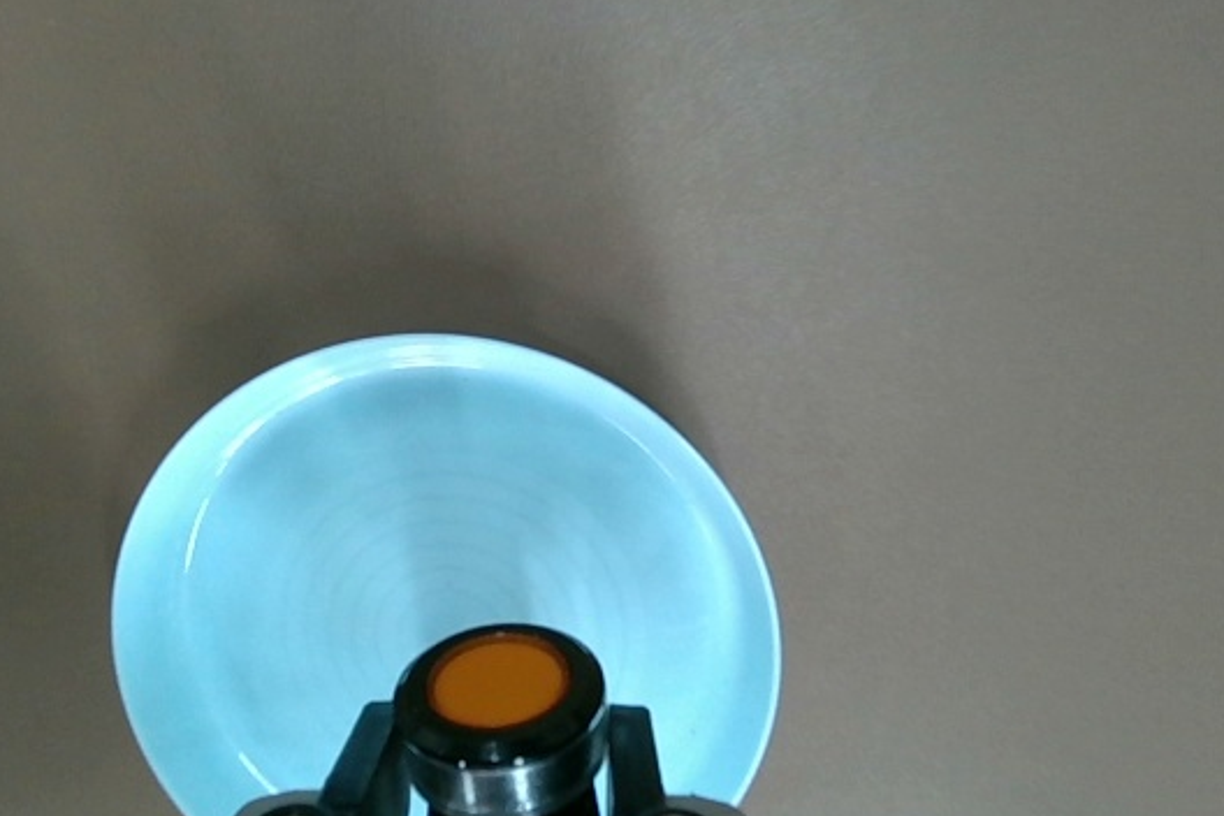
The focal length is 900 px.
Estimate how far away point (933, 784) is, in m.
0.270
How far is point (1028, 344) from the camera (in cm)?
23.6
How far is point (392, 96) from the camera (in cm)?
22.5
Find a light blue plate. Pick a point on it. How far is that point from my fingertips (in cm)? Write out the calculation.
Where the fingertips would meet: pixel (513, 762), depth ~ 16.4 cm
Light blue plate: pixel (392, 494), depth ~ 24.6 cm
Forward = object depth - fingertip depth = 24.6 - 16.4 = 8.2 cm
Right of the fingertips ~ -3.8 cm
Down from the fingertips ~ -4.3 cm
Total distance = sqrt(forward**2 + right**2 + down**2) = sqrt(8.2**2 + (-3.8)**2 + (-4.3)**2) = 10.0 cm
